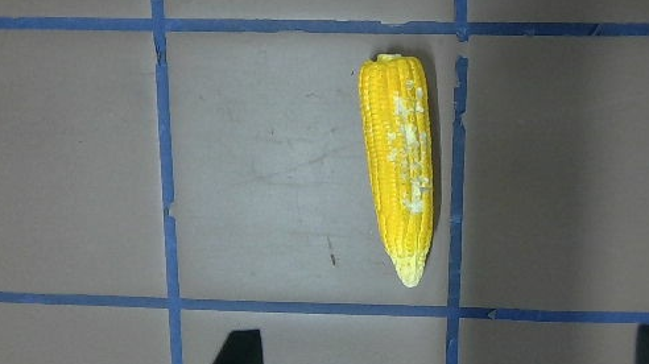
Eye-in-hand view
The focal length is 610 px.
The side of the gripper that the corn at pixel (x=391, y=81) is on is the left.
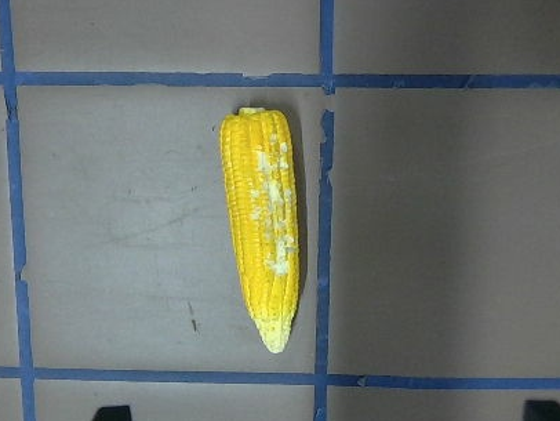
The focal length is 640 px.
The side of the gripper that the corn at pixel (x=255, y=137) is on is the left.
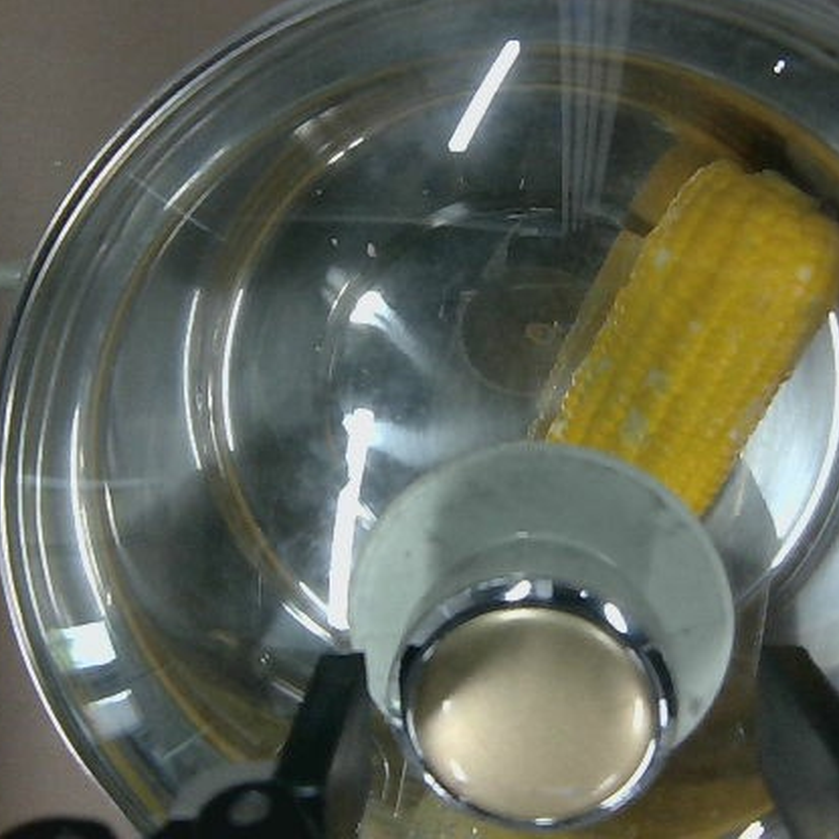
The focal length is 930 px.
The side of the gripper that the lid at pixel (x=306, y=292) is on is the left.
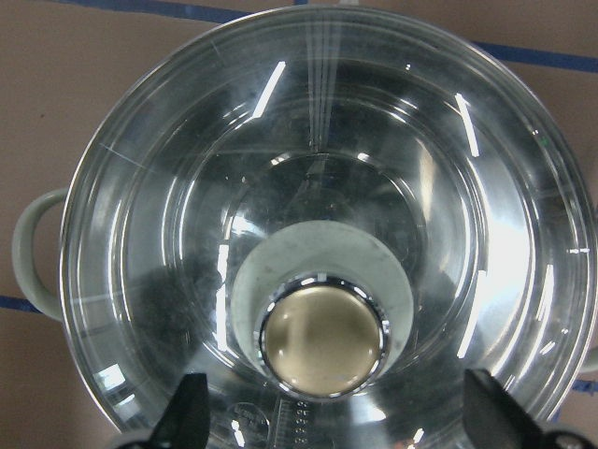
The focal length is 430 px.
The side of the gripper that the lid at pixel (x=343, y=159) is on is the right.
